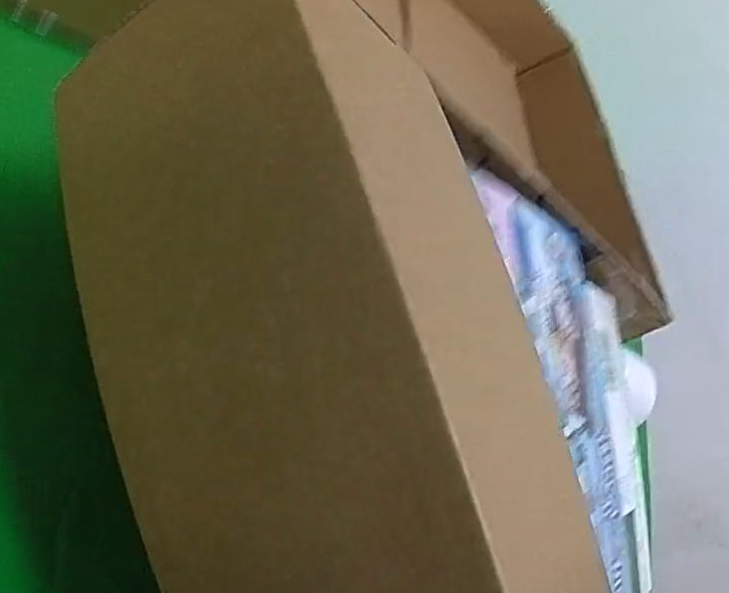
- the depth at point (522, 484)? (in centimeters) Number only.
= 9.1
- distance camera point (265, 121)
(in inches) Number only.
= 3.8
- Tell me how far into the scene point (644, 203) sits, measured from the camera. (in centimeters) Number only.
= 104.5
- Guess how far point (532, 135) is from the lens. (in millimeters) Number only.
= 522
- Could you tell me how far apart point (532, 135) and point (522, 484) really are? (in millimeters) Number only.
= 479
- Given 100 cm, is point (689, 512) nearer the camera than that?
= nope
